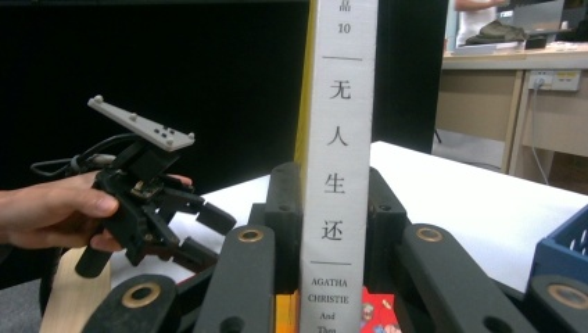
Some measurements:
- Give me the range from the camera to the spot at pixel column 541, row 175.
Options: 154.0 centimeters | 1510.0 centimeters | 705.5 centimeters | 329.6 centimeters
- 154.0 centimeters
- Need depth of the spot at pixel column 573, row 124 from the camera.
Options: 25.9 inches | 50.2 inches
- 50.2 inches
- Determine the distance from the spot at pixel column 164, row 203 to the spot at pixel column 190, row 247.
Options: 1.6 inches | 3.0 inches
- 3.0 inches
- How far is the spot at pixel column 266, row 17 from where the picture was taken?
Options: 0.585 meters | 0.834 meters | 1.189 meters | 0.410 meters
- 1.189 meters
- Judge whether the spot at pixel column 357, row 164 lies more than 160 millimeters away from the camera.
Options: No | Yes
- No
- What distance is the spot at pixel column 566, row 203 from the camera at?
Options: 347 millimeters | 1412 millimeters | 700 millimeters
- 347 millimeters
